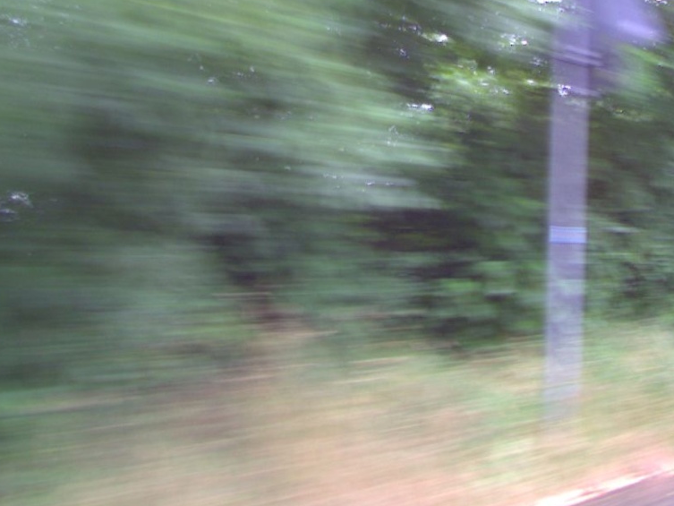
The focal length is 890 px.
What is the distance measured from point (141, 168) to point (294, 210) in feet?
7.67

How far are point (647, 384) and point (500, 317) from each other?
7.28 ft

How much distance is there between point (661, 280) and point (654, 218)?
84 cm

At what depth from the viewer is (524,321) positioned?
755 cm

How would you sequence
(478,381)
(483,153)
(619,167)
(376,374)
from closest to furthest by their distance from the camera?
(376,374) < (478,381) < (483,153) < (619,167)

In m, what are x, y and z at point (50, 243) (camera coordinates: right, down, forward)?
(-1.29, -0.04, 3.98)

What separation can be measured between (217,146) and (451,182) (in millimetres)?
3639

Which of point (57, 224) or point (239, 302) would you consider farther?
point (239, 302)

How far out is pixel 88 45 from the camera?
3.09 meters

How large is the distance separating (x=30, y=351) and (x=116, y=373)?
1.25 meters

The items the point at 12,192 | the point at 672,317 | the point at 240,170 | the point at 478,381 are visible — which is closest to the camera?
the point at 12,192

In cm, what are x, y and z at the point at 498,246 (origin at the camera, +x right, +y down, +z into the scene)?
(147, -5, 813)

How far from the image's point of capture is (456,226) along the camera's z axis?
773 centimetres

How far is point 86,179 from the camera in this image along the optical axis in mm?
4113

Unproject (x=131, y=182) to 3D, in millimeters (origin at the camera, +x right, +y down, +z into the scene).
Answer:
(-1098, -361, 4707)

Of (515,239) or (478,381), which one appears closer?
(478,381)

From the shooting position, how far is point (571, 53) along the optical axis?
547 centimetres

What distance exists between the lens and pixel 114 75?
10.7 feet

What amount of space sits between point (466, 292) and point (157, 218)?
3521 millimetres

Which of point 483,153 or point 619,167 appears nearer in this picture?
point 483,153

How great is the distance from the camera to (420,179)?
7.49 meters

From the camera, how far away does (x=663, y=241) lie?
802 centimetres

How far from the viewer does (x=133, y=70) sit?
3.30 meters
